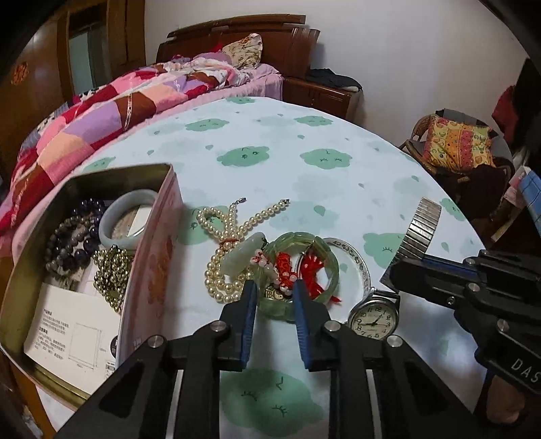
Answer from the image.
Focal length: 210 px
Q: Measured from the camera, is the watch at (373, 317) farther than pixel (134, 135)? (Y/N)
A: N
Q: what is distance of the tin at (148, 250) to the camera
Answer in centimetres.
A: 11.2 cm.
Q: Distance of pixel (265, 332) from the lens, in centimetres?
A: 12.4 cm or so.
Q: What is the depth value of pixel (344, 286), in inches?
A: I'd say 5.8 in.
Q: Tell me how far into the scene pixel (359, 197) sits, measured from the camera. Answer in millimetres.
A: About 213 mm.
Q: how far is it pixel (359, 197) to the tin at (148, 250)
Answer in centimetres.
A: They're about 20.5 cm apart.
